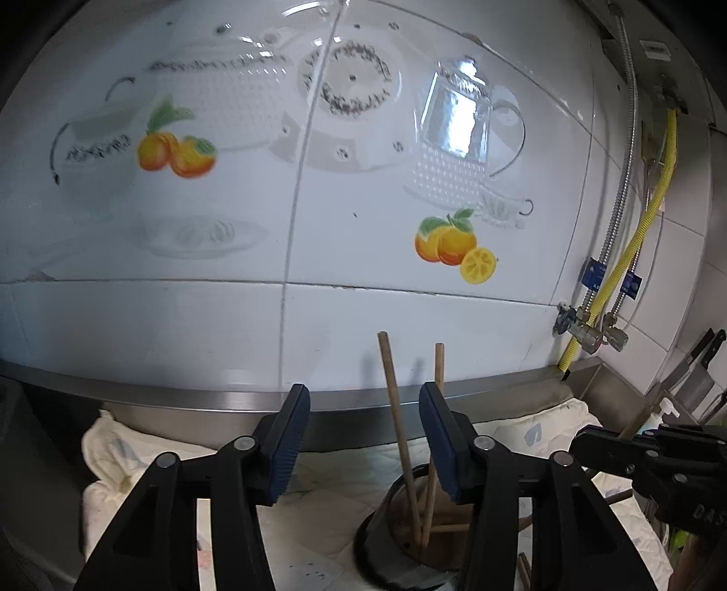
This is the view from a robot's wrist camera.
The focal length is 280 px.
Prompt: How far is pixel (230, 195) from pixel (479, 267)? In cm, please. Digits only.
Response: 22.7

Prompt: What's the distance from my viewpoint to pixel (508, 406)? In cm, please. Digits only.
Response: 35.7

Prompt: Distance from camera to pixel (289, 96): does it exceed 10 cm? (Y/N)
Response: Y

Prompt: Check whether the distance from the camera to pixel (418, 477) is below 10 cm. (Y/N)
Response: N

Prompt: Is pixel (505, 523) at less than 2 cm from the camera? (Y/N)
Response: N

